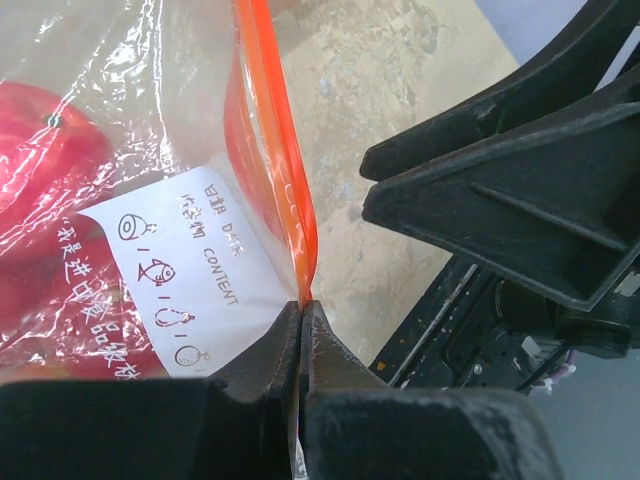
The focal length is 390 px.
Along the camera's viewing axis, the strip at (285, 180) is 0.13 m out.
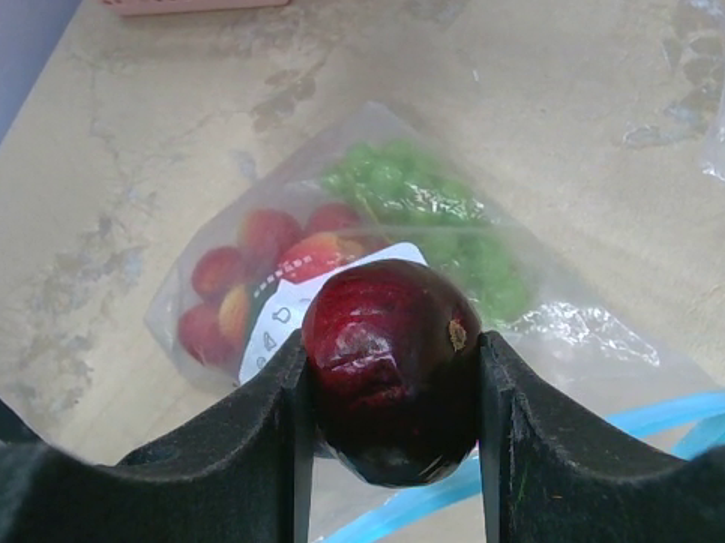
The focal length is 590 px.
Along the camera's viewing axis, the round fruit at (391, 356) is 0.12 m out.
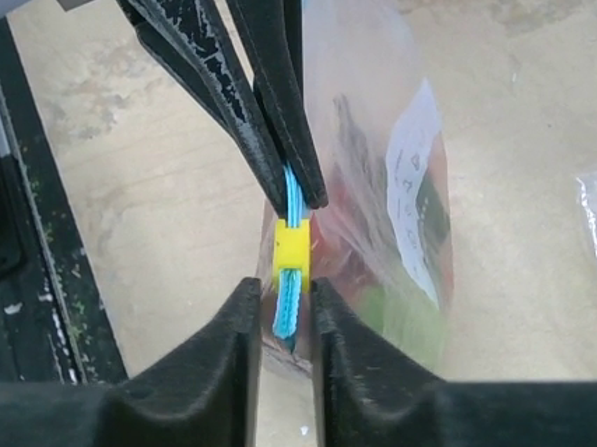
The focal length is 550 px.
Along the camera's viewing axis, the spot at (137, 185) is 0.48 m out.
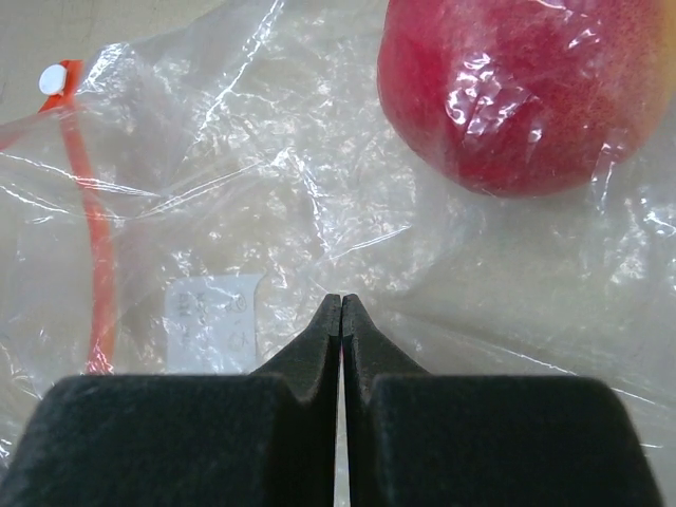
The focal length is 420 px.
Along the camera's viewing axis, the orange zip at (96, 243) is 0.24 m out.
